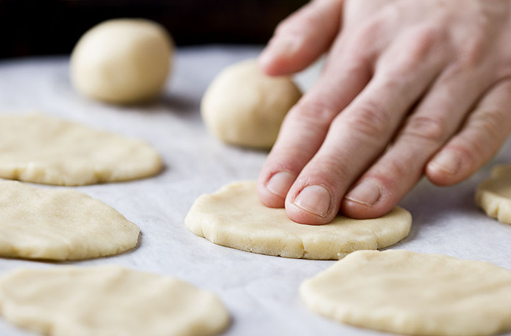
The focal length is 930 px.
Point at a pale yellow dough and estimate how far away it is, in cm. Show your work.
Location: (283, 233)
Endpoints: (186, 216), (401, 239)
Size in the image = √((401 - 186)² + (239 - 216)²) = 216 px
Actual size ≈ 6.7 cm
Distance from the camera = focal length · actual size / size in the image = 930 · 6.7 / 216 = 28.8 cm
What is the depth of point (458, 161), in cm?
31.7
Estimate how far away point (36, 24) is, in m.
0.527
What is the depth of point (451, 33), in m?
0.347
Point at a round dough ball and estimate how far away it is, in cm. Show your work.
Location: (121, 61)
Endpoints: (71, 74), (171, 46)
Size in the image = √((171 - 71)² + (74 - 46)²) = 104 px
Actual size ≈ 4.9 cm
Distance from the camera = focal length · actual size / size in the image = 930 · 4.9 / 104 = 43.8 cm
